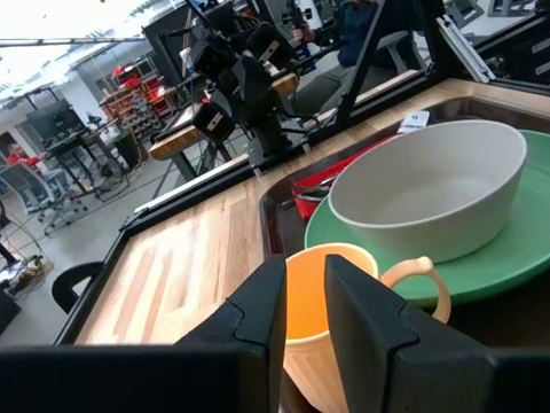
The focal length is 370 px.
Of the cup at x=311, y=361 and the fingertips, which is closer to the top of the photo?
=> The fingertips.
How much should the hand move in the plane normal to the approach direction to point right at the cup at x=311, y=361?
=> 0.009m to the right, 0.094m down.
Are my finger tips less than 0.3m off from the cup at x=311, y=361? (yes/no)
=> Yes.
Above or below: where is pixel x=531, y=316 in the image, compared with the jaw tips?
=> Below.
